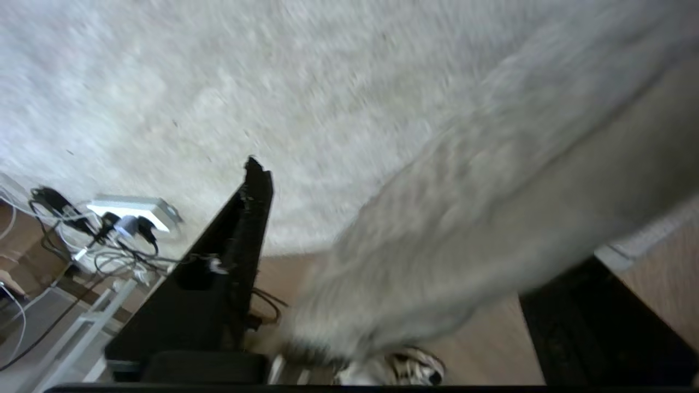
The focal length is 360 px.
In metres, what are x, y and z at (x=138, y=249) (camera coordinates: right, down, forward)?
(-0.429, 0.100, 0.713)

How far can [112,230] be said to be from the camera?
26.31 inches

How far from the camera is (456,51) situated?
249 mm

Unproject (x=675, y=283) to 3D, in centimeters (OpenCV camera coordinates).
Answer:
(33.2, 8.6, 36.1)

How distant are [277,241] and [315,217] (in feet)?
0.445

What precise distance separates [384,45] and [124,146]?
0.441 m

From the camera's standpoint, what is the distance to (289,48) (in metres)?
0.293

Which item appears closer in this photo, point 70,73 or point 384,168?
point 384,168

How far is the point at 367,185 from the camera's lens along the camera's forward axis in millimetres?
396

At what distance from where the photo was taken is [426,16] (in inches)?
9.37

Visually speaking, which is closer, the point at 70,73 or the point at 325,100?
the point at 325,100

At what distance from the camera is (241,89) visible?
1.144 feet

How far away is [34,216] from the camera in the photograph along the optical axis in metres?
0.913

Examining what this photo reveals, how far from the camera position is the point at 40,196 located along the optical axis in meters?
0.756

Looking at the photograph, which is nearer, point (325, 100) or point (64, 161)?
point (325, 100)

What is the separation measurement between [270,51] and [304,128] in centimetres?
8.2

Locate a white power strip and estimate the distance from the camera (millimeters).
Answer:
(130,209), 611 millimeters

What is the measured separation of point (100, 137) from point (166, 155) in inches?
4.83
